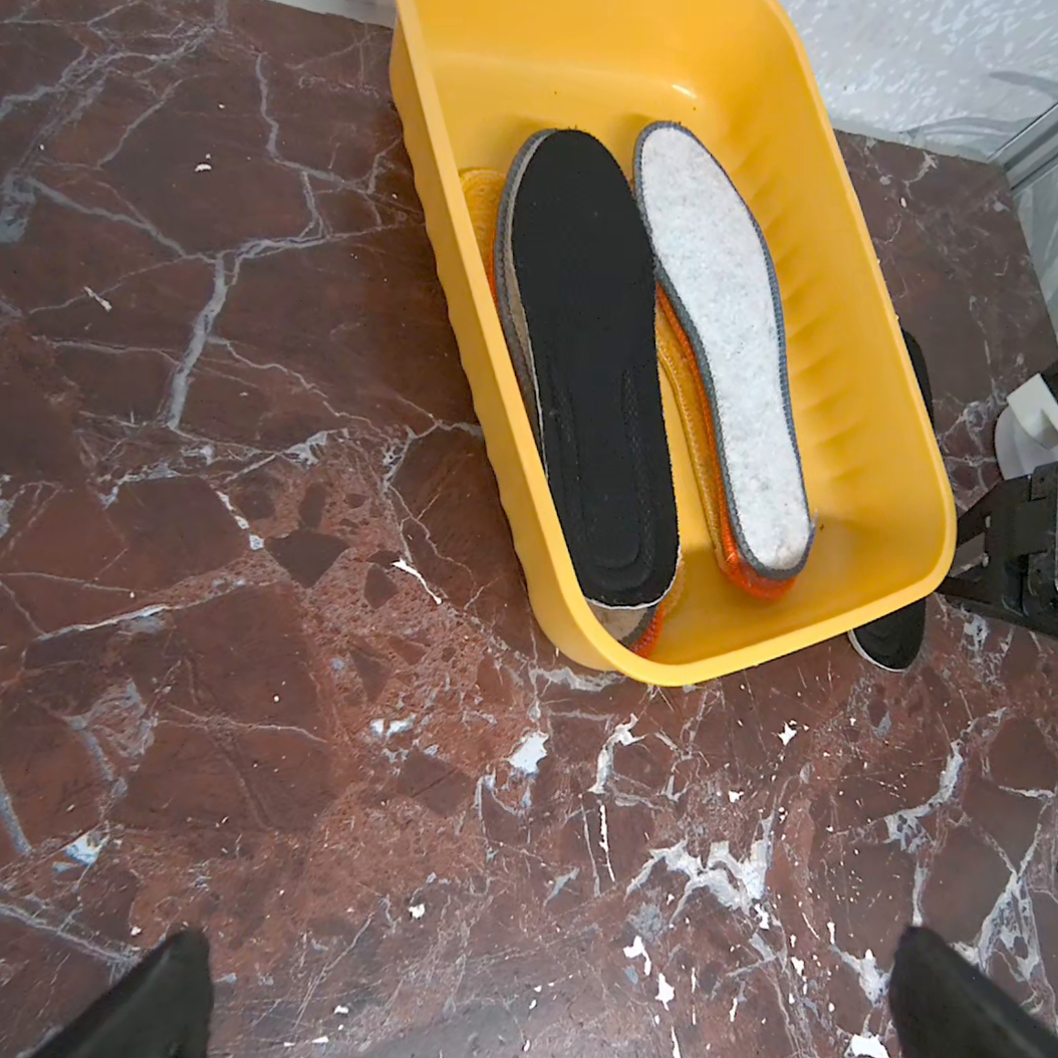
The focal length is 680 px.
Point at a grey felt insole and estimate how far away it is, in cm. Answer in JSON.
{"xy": [727, 338], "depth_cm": 37.6}
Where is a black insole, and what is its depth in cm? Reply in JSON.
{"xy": [584, 379], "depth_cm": 32.4}
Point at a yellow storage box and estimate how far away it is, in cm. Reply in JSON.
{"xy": [841, 328], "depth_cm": 40.2}
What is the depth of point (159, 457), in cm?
27.4
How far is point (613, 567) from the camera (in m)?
0.31
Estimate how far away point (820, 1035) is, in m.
0.35
